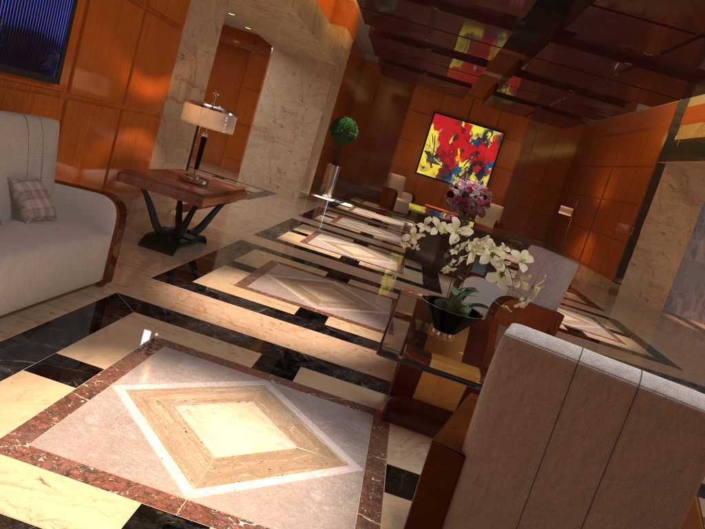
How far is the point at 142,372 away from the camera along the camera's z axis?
288cm

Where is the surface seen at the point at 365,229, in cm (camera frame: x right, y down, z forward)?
(24, -18, 1072)

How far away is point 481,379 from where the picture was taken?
105 inches

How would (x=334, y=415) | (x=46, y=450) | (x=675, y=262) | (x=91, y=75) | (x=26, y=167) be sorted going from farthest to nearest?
(x=675, y=262), (x=91, y=75), (x=26, y=167), (x=334, y=415), (x=46, y=450)

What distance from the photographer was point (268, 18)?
8.99 metres

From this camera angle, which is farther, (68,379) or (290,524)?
(68,379)

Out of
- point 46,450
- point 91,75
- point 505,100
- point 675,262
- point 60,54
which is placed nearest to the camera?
point 46,450

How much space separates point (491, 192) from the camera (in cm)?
1665

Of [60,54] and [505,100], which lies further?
[505,100]

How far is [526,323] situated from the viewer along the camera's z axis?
14.5ft

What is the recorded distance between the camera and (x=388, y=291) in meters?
6.29

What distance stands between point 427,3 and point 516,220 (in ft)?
39.2

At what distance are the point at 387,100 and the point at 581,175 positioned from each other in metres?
6.13

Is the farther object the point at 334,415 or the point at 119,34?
the point at 119,34

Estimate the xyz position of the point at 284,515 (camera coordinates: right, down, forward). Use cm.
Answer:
(-24, 96, 213)

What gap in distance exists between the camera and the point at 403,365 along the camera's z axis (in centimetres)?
309

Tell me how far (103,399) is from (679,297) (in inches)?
477

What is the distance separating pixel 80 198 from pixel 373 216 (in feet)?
32.5

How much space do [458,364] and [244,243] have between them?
4.06 m

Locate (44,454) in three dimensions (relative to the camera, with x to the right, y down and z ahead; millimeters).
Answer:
(-1047, 728, 2073)

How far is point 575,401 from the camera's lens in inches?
60.6

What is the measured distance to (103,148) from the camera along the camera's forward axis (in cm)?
480

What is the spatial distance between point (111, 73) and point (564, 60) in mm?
6242
